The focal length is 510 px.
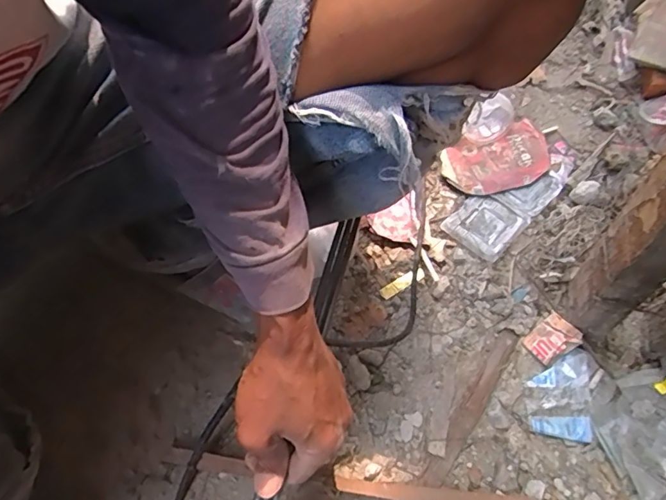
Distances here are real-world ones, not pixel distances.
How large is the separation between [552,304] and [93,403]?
495 millimetres

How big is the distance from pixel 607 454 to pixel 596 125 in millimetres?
426

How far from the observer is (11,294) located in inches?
19.90

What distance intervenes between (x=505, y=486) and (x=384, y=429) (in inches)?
5.26

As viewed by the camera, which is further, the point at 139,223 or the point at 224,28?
the point at 139,223

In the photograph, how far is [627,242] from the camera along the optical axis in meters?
0.411

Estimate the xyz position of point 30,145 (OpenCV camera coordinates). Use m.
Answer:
(-0.201, -0.070, 0.359)

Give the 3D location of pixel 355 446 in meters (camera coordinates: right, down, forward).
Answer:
(0.023, 0.199, 0.515)

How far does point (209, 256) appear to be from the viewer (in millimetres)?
519

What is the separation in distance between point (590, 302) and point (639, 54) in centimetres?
39.3

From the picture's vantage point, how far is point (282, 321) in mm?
360

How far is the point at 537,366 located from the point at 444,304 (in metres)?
0.124

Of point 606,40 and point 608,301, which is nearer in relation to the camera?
point 608,301

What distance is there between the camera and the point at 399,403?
0.539m

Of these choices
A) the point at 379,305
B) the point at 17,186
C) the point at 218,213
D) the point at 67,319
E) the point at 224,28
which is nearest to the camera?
the point at 224,28

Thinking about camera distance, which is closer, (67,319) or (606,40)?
(67,319)

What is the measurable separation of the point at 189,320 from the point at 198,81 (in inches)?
13.45

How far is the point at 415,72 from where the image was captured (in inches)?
13.28

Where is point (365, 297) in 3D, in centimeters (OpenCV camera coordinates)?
(3.8, 5.6, 59.6)

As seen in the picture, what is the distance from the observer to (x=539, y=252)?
0.597 metres

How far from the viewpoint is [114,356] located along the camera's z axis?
1.760 ft

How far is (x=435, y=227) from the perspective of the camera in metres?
0.627

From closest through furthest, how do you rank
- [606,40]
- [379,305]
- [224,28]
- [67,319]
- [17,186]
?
[224,28], [17,186], [67,319], [379,305], [606,40]
